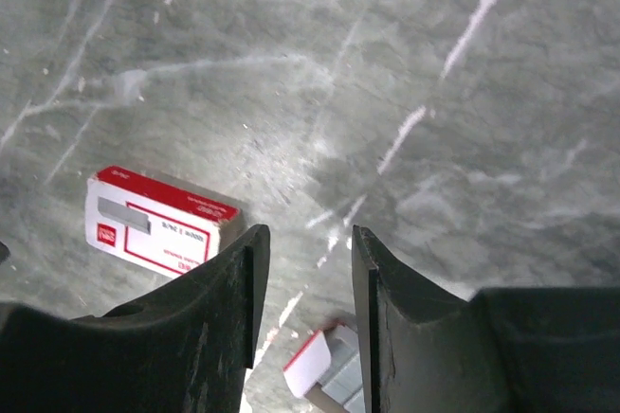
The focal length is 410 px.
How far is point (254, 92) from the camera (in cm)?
16.7
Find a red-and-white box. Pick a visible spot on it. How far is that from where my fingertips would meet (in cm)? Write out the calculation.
Where the fingertips would meet: pixel (310, 235), depth ~ 14.9 cm
Red-and-white box: pixel (163, 224), depth ~ 18.0 cm
Ahead = object depth - fingertip depth = 18.0 - 14.9 = 3.1 cm
Right of the fingertips ~ -6.5 cm
Down from the fingertips ~ -0.1 cm
Total distance = sqrt(ahead**2 + right**2 + down**2) = sqrt(3.1**2 + (-6.5)**2 + (-0.1)**2) = 7.2 cm
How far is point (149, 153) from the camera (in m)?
0.190
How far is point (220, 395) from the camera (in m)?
0.082
